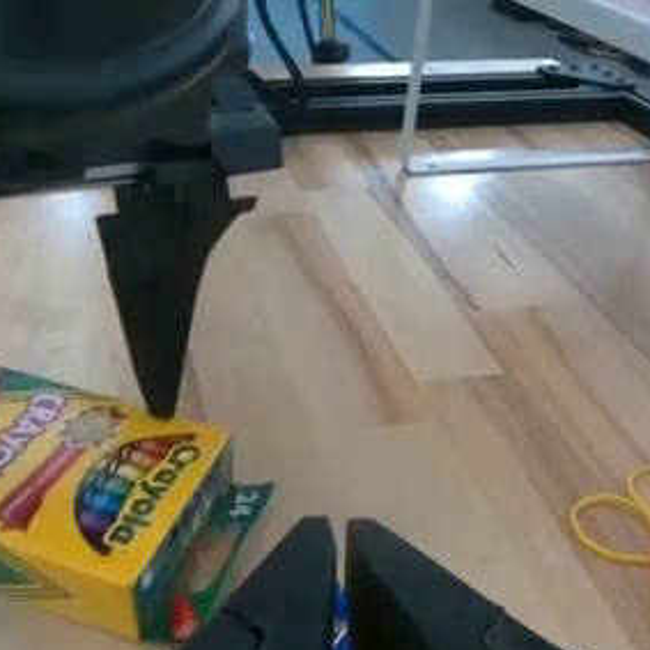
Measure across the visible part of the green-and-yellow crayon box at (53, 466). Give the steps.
True span ≈ 7.4 cm
Opposite edges: (8, 592), (81, 391)
Span in the image = √((81 - 8)² + (592 - 391)²) = 214 px
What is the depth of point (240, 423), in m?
0.298
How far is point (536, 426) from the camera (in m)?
0.303
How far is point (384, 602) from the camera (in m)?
0.079
